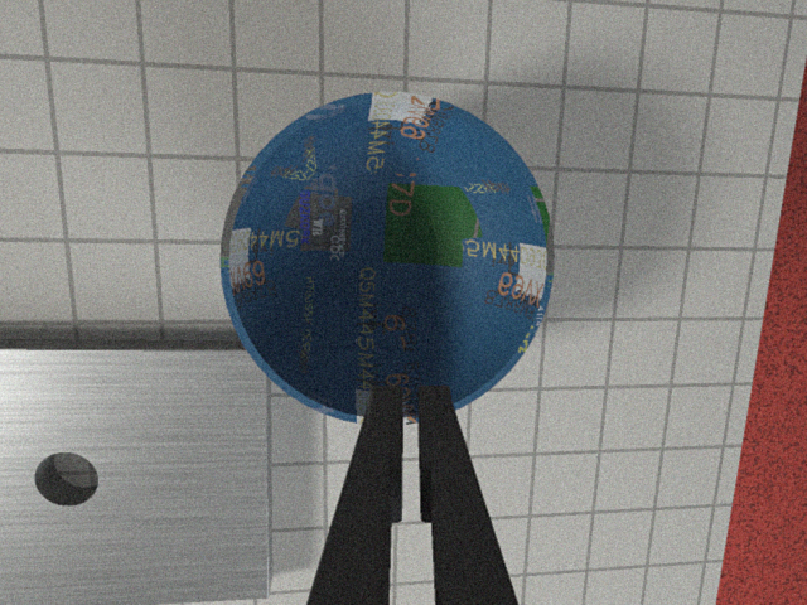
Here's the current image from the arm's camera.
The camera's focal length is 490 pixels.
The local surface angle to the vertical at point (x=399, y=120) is 16 degrees.
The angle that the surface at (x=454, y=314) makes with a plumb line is 44 degrees.
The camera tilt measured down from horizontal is 77 degrees.
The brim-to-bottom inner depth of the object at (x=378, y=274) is 0.060 meters.
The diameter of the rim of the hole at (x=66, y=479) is 0.029 meters.
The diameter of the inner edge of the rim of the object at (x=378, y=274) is 0.123 meters.
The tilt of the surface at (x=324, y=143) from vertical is 24 degrees.
